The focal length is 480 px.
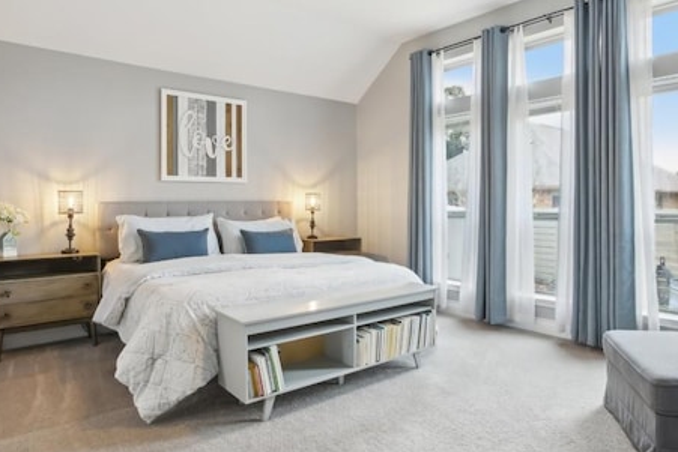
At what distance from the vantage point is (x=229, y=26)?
15.5ft

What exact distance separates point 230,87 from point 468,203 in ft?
9.39

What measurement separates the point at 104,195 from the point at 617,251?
14.7 ft

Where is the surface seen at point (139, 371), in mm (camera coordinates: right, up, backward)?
(-1107, -815, -2839)

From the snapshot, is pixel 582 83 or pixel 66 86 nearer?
pixel 582 83

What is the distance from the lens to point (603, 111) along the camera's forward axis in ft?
11.6

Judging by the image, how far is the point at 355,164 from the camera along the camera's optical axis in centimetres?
626

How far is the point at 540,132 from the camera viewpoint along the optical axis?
14.1 feet

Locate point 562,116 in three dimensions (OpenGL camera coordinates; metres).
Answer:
(1.94, 0.95, -3.91)

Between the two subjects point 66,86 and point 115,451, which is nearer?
point 115,451

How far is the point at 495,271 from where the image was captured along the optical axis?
445 centimetres

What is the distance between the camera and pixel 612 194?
3.50 m

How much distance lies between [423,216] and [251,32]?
2.60 metres

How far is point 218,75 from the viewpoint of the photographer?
5193 mm

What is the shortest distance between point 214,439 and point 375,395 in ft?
3.15

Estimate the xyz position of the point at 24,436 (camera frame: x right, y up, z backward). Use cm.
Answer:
(-158, -107, -265)

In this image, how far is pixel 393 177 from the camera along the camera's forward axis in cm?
572

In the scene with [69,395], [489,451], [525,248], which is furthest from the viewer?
[525,248]

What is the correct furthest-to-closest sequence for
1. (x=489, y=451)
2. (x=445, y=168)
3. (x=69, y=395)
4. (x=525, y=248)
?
(x=445, y=168), (x=525, y=248), (x=69, y=395), (x=489, y=451)

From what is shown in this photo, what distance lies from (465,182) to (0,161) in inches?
167

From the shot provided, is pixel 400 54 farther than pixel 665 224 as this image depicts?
Yes

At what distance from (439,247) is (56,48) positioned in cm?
404

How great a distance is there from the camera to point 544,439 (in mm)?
2341
